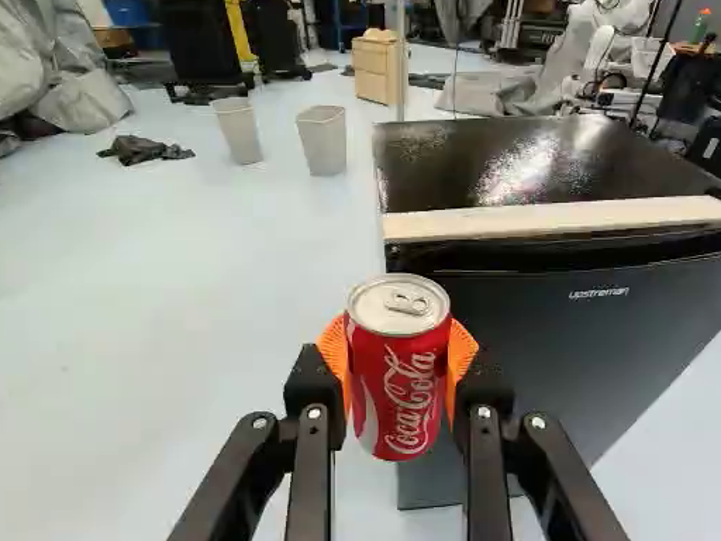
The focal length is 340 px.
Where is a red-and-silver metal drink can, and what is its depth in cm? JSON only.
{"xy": [399, 312], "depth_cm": 18.5}
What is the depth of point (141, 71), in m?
4.58
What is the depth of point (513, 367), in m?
0.46
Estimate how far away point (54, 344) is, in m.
1.21
